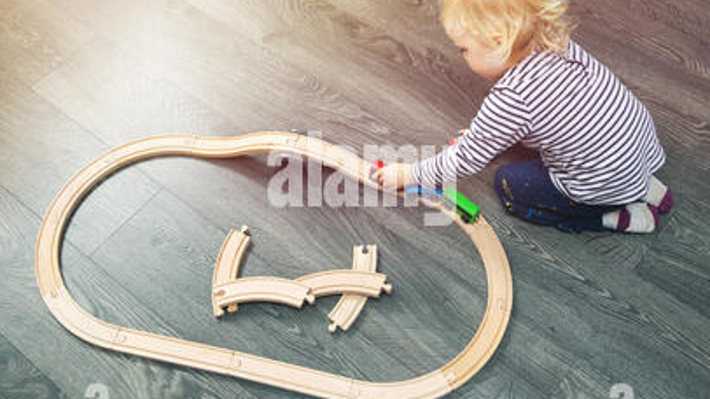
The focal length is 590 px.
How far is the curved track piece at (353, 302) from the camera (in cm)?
130.6
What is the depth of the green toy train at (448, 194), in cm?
137.1
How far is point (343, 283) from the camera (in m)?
1.306
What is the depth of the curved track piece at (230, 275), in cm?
135.3
